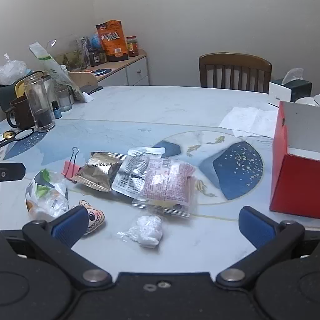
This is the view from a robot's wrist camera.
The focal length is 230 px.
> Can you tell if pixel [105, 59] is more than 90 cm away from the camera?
Yes
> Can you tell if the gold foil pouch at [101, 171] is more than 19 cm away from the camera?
Yes
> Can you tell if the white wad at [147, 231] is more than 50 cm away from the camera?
No
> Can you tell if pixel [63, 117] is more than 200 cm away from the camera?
No
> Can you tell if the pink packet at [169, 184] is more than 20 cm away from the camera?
Yes
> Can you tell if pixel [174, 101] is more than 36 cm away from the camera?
Yes
